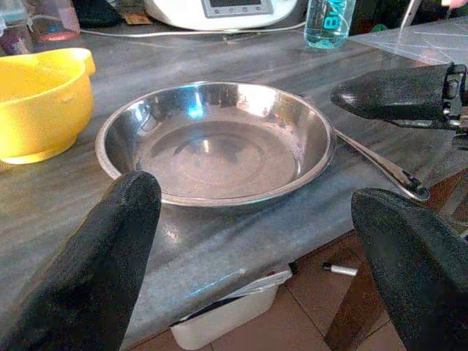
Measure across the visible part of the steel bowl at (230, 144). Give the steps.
True size ≈ 15.1 cm
Endpoints: (96, 142), (333, 147)
Apparent size = √((333 - 96)² + (147 - 142)²) = 237 px
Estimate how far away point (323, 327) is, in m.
0.793
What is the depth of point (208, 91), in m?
0.257
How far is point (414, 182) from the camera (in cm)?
20.7
